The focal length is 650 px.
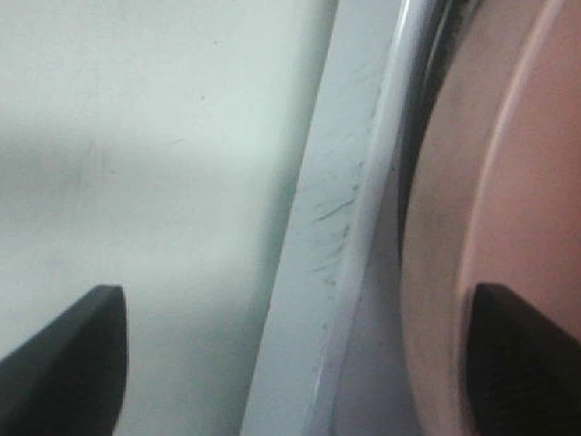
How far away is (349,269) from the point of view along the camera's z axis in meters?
0.16

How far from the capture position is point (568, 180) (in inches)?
7.11

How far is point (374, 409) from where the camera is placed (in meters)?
0.18

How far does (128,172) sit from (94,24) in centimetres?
4.0

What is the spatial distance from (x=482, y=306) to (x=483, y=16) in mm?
58

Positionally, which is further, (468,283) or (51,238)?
(51,238)

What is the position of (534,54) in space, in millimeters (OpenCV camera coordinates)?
(43, -29, 112)

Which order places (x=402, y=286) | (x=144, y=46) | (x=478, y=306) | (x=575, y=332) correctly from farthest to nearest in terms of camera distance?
(x=575, y=332)
(x=144, y=46)
(x=402, y=286)
(x=478, y=306)

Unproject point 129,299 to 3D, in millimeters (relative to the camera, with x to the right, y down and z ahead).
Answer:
(-45, 23, 186)

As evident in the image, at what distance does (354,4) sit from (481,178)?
2.80 inches

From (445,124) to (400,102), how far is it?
2.9cm

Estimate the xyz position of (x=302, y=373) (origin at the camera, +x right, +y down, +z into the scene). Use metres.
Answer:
(0.003, 0.039, 0.171)

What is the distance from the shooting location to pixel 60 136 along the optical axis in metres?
0.17

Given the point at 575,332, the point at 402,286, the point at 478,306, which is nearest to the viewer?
the point at 478,306

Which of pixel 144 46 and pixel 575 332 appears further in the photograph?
pixel 575 332

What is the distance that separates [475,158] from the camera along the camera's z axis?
0.384ft

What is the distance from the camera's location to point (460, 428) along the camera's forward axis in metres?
0.13

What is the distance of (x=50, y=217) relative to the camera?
0.556 feet

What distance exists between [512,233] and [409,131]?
0.143 feet

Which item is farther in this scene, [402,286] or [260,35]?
[260,35]

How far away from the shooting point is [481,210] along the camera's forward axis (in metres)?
0.12

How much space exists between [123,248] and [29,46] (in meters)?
0.06

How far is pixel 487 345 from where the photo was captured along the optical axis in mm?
112
